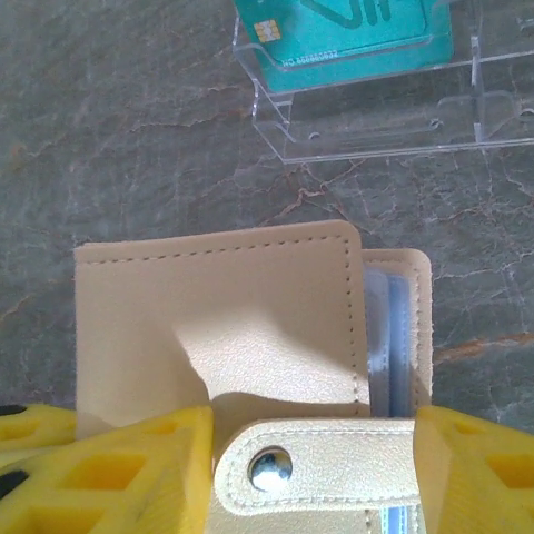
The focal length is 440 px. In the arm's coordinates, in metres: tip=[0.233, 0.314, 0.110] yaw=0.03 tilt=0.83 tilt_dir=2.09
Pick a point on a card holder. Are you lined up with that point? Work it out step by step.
Card holder: at (220, 323)
Spot straight below the gripper: (315, 426)
Gap right in the picture ≈ -0.014 m
Gap up in the picture ≈ 0.021 m
Picture right, in the arm's axes = (cos(yaw), sin(yaw)) = (cos(0.03), sin(0.03)) = (1.000, 0.030)
Picture up, in the arm's axes = (-sin(yaw), cos(yaw)) = (-0.030, 1.000)
Move = gap right × picture right + gap up × picture up = -0.014 × (1.000, 0.030) + 0.021 × (-0.030, 1.000) = (-0.015, 0.021) m
Goal = tip + move = (0.233, 0.314) + (-0.015, 0.021) = (0.218, 0.335) m
Distance to move = √((-0.015)² + 0.021²) = 0.026 m
Lined up (within 0.02 m)? 0.026 ≥ 0.02, so no
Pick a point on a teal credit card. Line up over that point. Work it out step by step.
Teal credit card: at (343, 35)
Spot straight below the gripper: (315, 426)
Gap right in the picture ≈ -0.013 m (measured parallel to the ground, though from here the point appears right of the landing spot)
Gap up in the picture ≈ 0.148 m
Picture right, in the arm's axes = (cos(yaw), sin(yaw)) = (cos(0.03), sin(0.03)) = (1.000, 0.030)
Picture up, in the arm's axes = (-sin(yaw), cos(yaw)) = (-0.030, 1.000)
Move = gap right × picture right + gap up × picture up = -0.013 × (1.000, 0.030) + 0.148 × (-0.030, 1.000) = (-0.017, 0.148) m
Goal = tip + move = (0.233, 0.314) + (-0.017, 0.148) = (0.216, 0.462) m
Distance to move = √((-0.017)² + 0.148²) = 0.149 m
Lined up before moving (within 0.02 m)? 0.149 ≥ 0.02, so no
